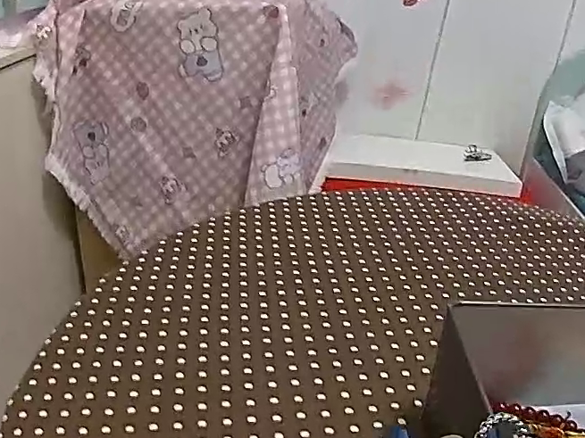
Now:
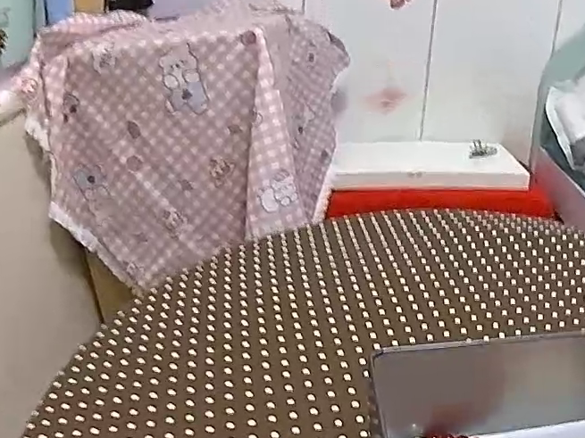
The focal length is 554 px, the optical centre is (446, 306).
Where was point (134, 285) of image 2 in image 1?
[121, 249]
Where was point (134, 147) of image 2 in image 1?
[140, 108]
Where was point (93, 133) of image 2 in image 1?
[100, 89]
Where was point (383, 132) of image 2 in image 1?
[381, 127]
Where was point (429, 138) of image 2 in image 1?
[425, 138]
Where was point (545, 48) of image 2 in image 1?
[549, 62]
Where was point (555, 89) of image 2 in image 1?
[555, 103]
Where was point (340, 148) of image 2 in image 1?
[338, 138]
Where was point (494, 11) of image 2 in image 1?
[504, 19]
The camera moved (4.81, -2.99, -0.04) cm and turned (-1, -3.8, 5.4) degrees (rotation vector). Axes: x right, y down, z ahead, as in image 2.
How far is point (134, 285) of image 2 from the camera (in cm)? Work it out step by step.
Match in image 1: (121, 249)
Lens distortion: too large to triangulate
Estimated depth ~ 100.3 cm
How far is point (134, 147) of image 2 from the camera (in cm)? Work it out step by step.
Match in image 1: (140, 108)
Lens distortion: too large to triangulate
Estimated depth ~ 87.4 cm
